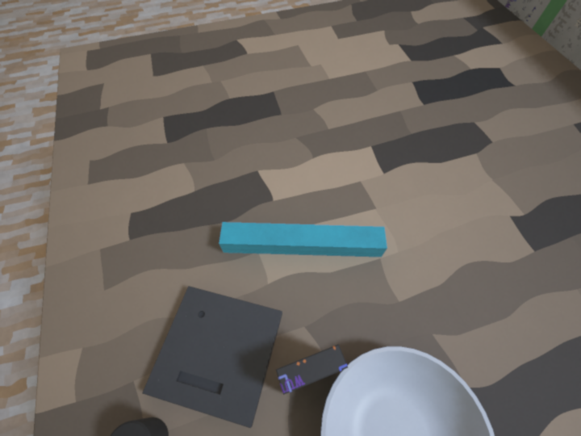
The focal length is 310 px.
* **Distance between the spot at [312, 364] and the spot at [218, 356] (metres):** 0.09 m
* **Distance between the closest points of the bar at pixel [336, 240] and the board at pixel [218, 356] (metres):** 0.04 m
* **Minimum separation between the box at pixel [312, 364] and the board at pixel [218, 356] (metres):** 0.01 m
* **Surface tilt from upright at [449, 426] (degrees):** 53 degrees
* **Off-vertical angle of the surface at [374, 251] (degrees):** 2 degrees
